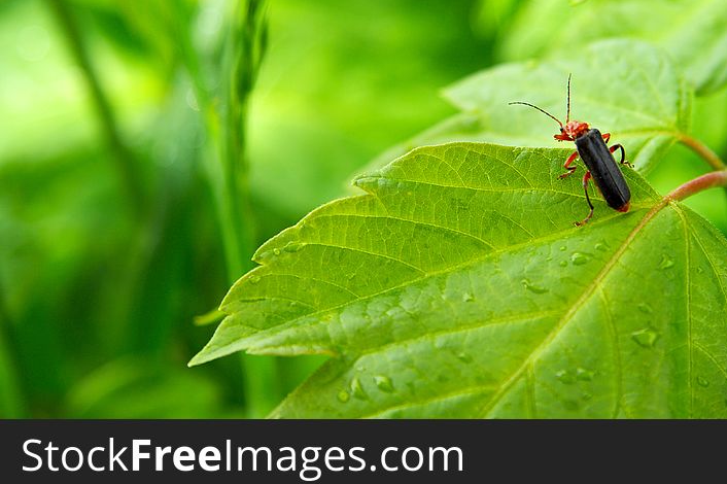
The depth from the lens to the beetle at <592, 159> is 0.15 m.
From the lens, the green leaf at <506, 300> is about 0.14 m away.
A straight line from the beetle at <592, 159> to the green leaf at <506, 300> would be 0.02 m long.
